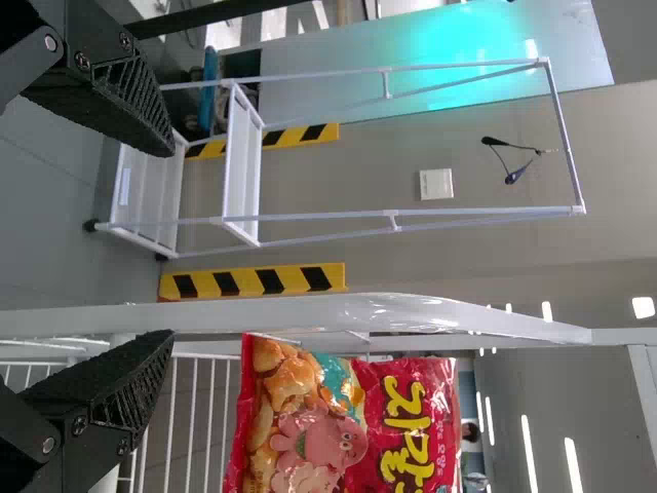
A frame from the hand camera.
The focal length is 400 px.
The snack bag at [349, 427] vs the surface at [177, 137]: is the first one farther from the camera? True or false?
False.
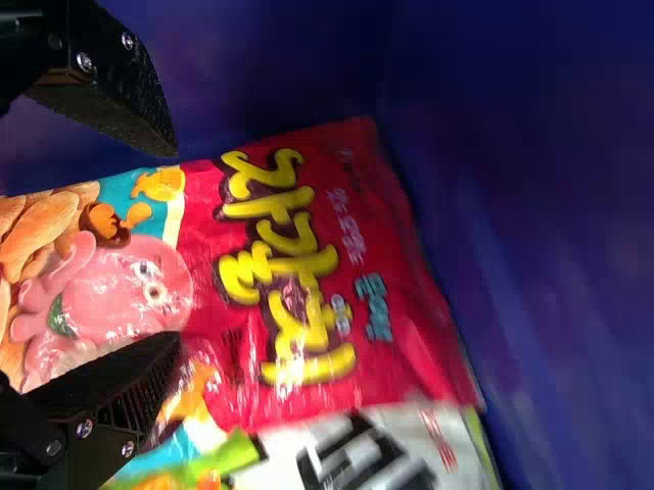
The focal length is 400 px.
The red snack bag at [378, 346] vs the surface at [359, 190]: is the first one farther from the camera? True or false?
False.
